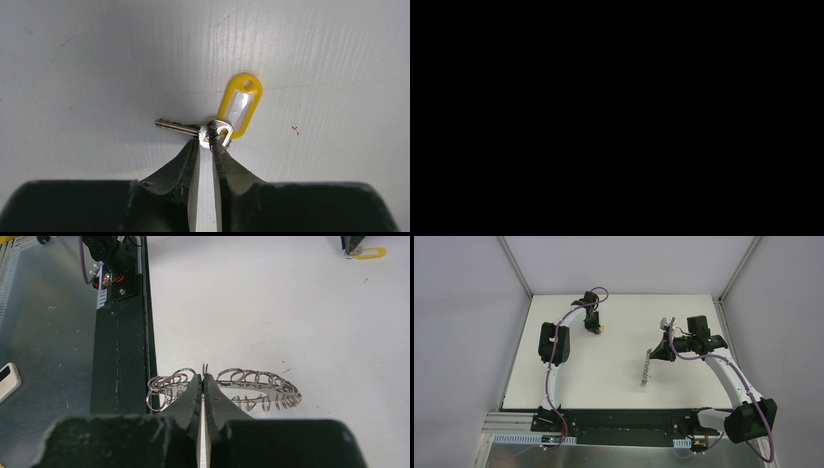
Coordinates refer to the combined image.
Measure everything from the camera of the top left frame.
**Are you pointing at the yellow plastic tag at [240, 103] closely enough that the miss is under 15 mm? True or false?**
false

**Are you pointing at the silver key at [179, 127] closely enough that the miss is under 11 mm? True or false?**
false

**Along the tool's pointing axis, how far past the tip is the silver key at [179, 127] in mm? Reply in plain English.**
Measured along the approach axis, the fingertips are short of the silver key at [179, 127] by 6 mm.

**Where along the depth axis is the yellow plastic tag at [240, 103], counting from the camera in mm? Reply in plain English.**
The camera is separated from the yellow plastic tag at [240, 103] by 143 mm.

